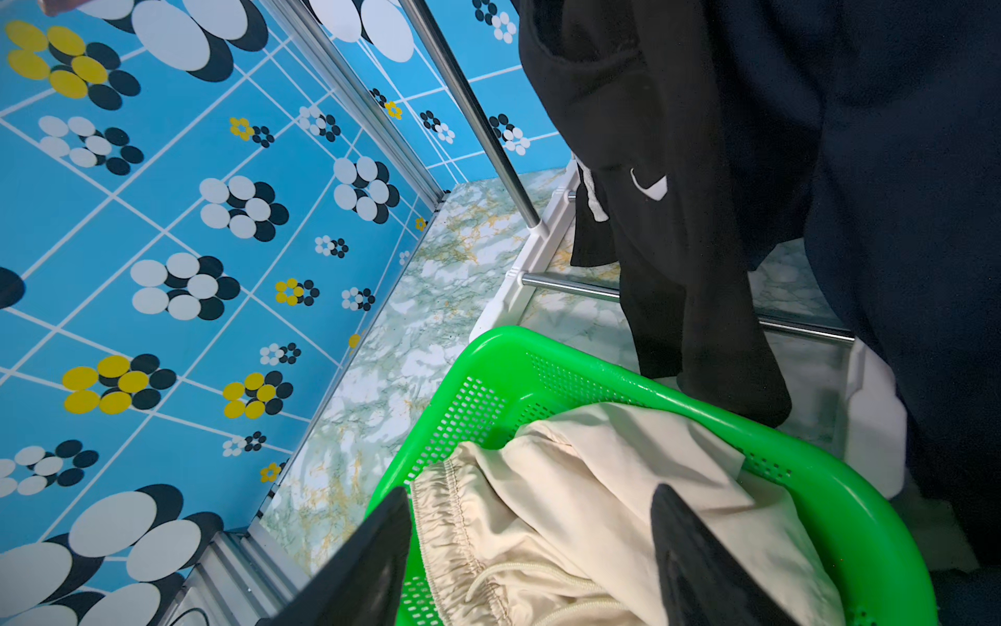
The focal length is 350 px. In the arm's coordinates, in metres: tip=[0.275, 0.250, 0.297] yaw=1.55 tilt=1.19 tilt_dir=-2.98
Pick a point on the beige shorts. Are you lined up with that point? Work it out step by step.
Beige shorts: at (623, 460)
Going straight down, the gripper lands at: (641, 569)
Offset right in the picture ≈ 0.002 m
Offset up in the picture ≈ 0.060 m
Picture right, in the arm's axes = (cos(yaw), sin(yaw)) = (cos(1.55), sin(1.55)) = (0.021, 1.000)
Picture up, in the arm's axes = (-sin(yaw), cos(yaw)) = (-1.000, 0.021)
Move = offset right × picture right + offset up × picture up = 0.002 × (0.021, 1.000) + 0.060 × (-1.000, 0.021) = (-0.060, 0.003) m
Target = tip + move = (0.275, 0.250) + (-0.060, 0.003) = (0.215, 0.253) m
Length of the move = √((-0.060)² + 0.003²) = 0.060 m
Lined up (within 0.02 m)? 0.060 ≥ 0.02, so no
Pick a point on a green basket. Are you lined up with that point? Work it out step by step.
Green basket: at (520, 339)
Going straight down, the gripper lands at: (641, 569)
Offset right in the picture ≈ -0.088 m
Offset up in the picture ≈ 0.192 m
Picture right, in the arm's axes = (cos(yaw), sin(yaw)) = (cos(1.55), sin(1.55)) = (0.021, 1.000)
Picture up, in the arm's axes = (-sin(yaw), cos(yaw)) = (-1.000, 0.021)
Move = offset right × picture right + offset up × picture up = -0.088 × (0.021, 1.000) + 0.192 × (-1.000, 0.021) = (-0.194, -0.084) m
Target = tip + move = (0.275, 0.250) + (-0.194, -0.084) = (0.081, 0.166) m
Length of the move = √((-0.194)² + (-0.084)²) = 0.211 m
Lined up (within 0.02 m)? 0.211 ≥ 0.02, so no
